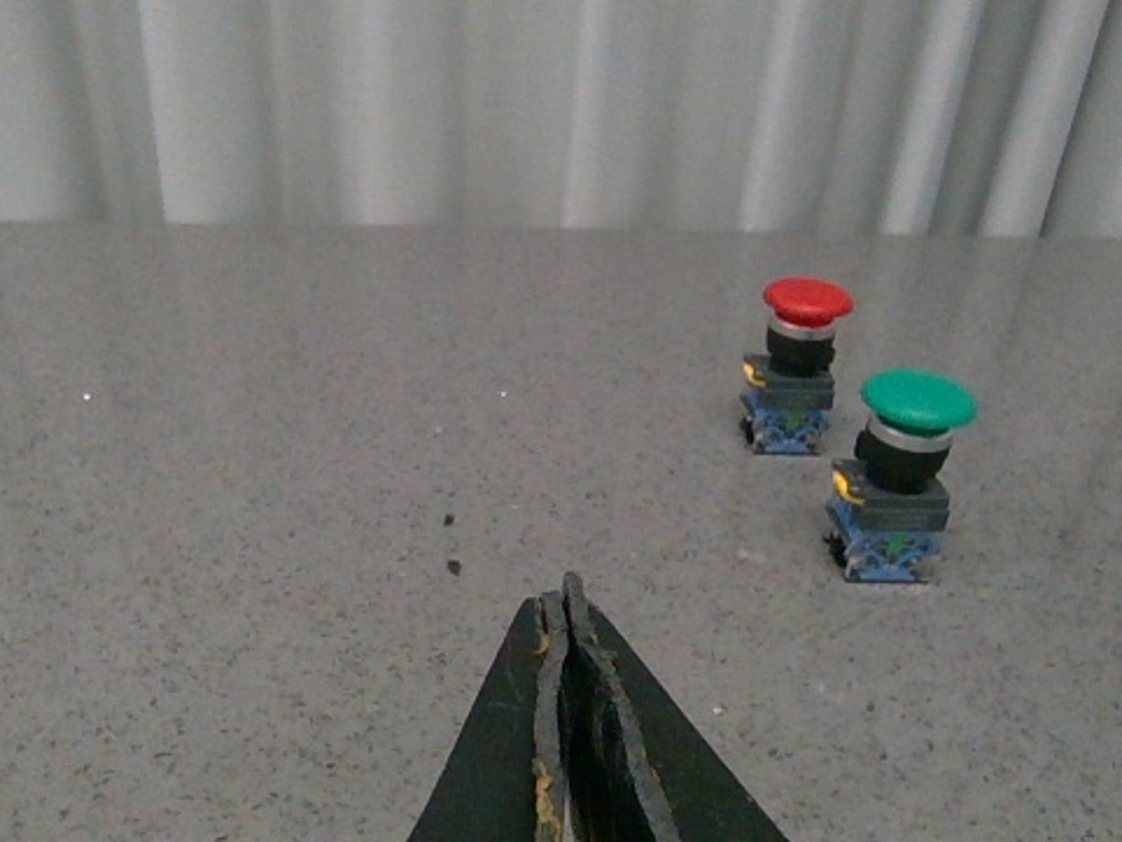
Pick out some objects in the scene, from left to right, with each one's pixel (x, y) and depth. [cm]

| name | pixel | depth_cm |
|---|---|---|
| red button | [798, 302] | 40.0 |
| green button | [910, 402] | 32.1 |

